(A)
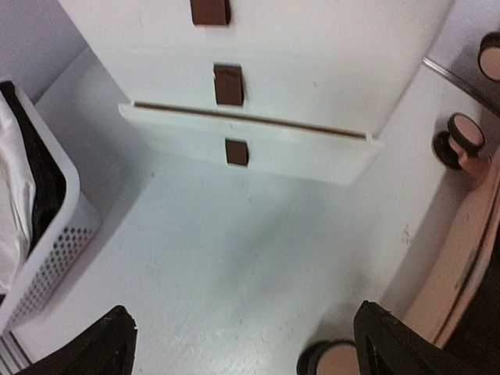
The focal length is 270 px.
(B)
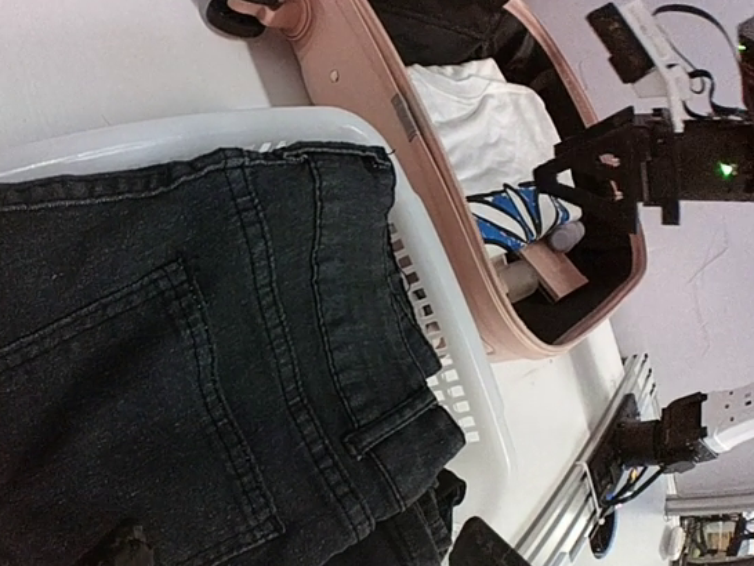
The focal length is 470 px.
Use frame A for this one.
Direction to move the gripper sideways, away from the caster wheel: left.
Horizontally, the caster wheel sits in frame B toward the left.
